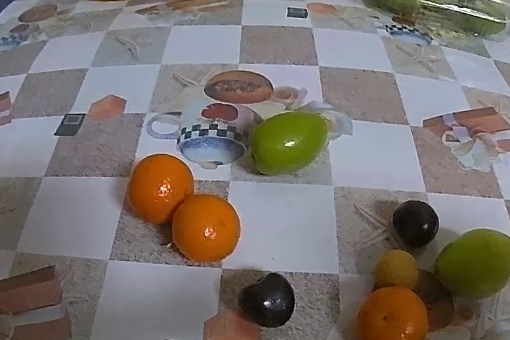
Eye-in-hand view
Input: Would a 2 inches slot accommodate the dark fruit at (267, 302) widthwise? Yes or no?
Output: Yes
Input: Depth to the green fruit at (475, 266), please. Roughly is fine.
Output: Around 0.17 metres.
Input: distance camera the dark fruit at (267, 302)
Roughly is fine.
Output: About 0.19 metres from the camera.
